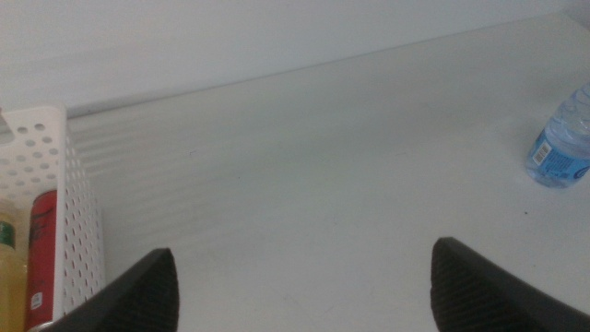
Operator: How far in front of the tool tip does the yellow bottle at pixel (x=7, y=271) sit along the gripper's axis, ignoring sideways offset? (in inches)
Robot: 8 in.
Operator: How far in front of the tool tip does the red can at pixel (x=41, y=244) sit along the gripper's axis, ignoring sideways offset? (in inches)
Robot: 9 in.
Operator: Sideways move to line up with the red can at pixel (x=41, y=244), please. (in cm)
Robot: Left: 24 cm.
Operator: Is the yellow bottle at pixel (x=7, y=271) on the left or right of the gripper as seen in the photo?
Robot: Left.
